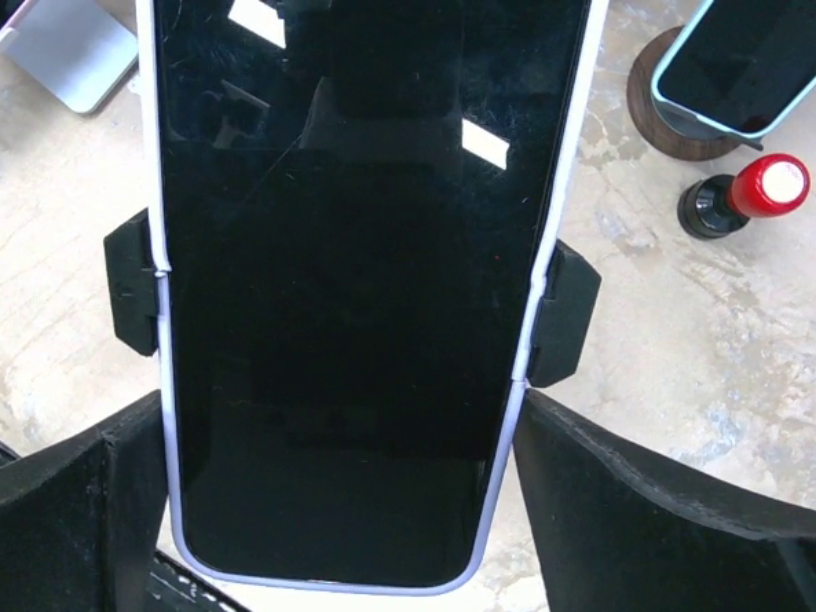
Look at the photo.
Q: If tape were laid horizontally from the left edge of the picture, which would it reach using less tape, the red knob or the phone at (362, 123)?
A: the phone
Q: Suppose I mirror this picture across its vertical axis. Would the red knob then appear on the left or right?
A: left
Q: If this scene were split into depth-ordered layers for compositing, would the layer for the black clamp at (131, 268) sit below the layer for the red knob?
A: no
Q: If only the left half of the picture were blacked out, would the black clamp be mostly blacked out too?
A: yes
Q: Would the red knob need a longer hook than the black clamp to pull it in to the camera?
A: yes
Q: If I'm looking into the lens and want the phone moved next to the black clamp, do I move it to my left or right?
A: right
